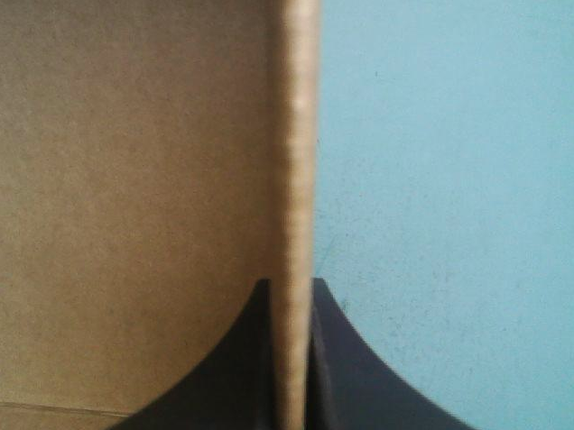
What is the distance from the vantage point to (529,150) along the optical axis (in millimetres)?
414

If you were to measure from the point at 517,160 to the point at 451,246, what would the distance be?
0.343 ft

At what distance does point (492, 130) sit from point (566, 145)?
2.76 inches

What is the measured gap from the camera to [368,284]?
382mm

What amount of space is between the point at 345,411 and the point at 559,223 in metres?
0.410

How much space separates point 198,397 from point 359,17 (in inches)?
17.11

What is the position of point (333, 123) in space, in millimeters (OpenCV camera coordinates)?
(43, -84, 409)

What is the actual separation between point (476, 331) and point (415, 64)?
0.815 feet

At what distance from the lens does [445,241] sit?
0.393m

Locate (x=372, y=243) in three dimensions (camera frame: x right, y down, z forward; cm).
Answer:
(7.4, 2.5, 38.9)

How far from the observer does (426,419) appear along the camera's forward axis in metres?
0.064

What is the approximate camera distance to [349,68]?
0.421 m

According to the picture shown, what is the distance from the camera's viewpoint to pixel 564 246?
1.305 ft

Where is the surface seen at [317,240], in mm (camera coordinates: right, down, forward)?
(26, 22, 388)

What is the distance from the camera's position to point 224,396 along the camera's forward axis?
69 millimetres

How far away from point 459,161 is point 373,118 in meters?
0.088

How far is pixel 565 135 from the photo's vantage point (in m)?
0.419

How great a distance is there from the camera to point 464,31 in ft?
1.430
